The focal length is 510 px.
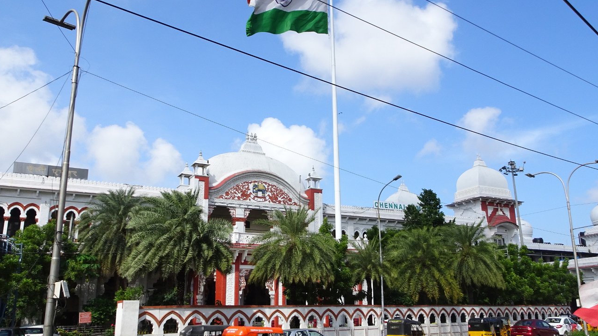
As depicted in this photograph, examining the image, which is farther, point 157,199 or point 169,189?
point 169,189

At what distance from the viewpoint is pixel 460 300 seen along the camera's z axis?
31.8m

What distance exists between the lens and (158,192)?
120 feet

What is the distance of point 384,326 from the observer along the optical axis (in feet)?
89.4

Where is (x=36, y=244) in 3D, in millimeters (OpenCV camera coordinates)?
(-14722, 4304, 29271)

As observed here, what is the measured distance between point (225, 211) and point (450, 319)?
1666 cm

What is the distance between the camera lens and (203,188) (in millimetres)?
33462

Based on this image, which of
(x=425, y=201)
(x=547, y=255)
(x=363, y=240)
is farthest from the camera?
(x=547, y=255)

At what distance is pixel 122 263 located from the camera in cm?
2880

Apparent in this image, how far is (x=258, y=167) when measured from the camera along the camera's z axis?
123ft

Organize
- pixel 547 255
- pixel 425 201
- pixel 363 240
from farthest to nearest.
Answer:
pixel 547 255 > pixel 425 201 > pixel 363 240

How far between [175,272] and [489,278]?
18.6m

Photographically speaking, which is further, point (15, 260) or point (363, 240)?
point (363, 240)

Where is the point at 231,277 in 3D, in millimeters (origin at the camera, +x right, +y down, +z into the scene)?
(-4123, 6652, 31318)

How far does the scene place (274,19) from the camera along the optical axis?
24.6m

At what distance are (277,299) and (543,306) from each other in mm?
21253

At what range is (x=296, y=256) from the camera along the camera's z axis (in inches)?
967

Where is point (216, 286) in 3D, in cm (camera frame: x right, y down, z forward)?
(-492, 710, 3083)

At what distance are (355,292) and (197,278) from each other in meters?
10.5

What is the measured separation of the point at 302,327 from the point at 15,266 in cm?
1314

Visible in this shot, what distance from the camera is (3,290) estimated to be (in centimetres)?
2162

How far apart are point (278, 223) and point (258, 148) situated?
1442 centimetres

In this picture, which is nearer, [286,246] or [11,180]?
[286,246]
